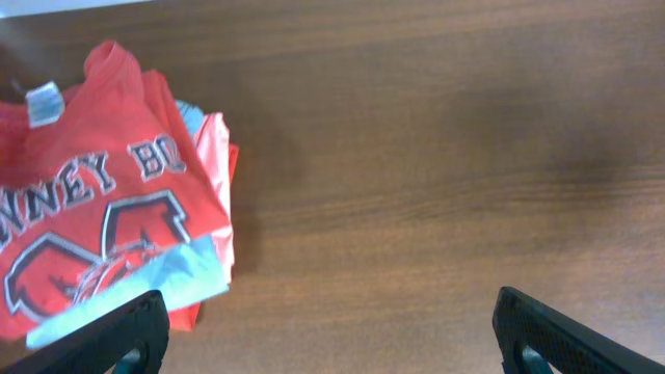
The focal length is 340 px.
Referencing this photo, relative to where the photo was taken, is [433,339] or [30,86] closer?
[433,339]

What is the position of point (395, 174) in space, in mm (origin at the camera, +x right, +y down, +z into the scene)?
(76, -17, 416)

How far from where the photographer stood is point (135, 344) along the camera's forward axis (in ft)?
0.264

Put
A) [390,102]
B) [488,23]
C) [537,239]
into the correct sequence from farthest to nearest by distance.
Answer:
[488,23] → [390,102] → [537,239]

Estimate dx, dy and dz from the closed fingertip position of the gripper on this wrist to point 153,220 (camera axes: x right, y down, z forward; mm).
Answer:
(-149, -6, 185)

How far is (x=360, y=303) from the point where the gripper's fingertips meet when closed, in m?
0.284

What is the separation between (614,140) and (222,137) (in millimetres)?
486

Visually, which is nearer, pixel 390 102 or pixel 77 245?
pixel 77 245

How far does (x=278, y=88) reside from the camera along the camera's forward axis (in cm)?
47.5

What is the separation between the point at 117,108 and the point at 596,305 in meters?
0.522

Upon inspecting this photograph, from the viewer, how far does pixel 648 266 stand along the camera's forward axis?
1.174 feet

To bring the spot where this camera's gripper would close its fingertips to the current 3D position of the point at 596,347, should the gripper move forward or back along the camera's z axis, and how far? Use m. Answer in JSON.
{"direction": "back", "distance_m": 0.034}

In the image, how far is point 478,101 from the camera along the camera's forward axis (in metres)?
0.447

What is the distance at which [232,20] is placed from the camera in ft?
1.742

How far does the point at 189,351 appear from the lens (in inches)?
14.02

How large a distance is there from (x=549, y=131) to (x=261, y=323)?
1.370 feet

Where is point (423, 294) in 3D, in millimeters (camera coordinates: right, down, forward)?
(97, 115, 362)

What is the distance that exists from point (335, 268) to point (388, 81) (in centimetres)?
26.5

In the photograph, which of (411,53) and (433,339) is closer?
(433,339)

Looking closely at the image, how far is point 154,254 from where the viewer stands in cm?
28.2

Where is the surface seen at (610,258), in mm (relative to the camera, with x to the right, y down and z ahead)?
(302, 77, 363)

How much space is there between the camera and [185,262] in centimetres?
33.0

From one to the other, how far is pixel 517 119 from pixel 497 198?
0.383ft

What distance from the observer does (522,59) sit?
468mm

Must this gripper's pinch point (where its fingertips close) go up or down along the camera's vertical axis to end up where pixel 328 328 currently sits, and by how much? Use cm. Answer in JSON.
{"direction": "down", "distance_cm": 11.6}

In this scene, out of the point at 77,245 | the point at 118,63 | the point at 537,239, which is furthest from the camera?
the point at 537,239

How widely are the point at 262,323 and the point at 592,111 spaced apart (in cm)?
48.3
